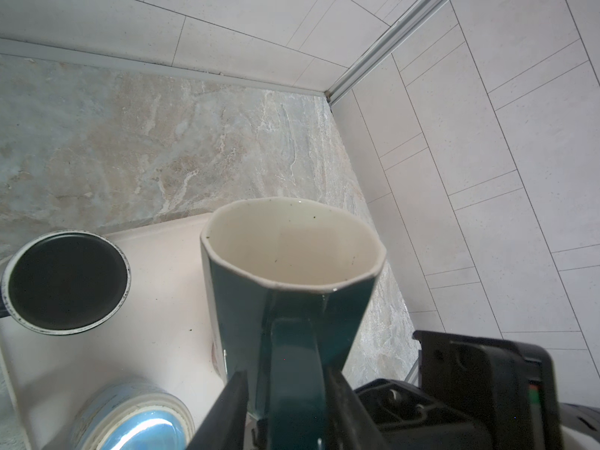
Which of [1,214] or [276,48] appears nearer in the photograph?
[1,214]

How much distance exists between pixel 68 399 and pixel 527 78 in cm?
85.0

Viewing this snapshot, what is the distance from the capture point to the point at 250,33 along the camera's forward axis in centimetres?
47.1

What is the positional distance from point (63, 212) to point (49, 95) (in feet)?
0.47

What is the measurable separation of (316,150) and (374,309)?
1.261ft

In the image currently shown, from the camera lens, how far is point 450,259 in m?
0.67

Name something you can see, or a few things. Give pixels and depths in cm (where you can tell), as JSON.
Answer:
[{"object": "pale-blue glazed mug", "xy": [141, 423], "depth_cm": 17.9}, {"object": "teal faceted ceramic mug", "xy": [289, 280]}]

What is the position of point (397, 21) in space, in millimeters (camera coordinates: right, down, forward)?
(224, -440, 622)

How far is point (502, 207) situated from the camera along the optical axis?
1.925 ft

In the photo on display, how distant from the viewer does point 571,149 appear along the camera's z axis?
0.51 m

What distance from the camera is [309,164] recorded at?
0.59 m

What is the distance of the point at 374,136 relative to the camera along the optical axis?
2.413 ft

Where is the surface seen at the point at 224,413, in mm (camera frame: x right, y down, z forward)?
(-21, 49, 67)

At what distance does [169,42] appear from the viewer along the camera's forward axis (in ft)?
1.36

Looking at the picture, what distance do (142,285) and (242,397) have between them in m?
0.29

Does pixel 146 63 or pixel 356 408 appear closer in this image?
pixel 356 408

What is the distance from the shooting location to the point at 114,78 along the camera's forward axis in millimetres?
360

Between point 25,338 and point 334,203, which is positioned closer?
point 25,338
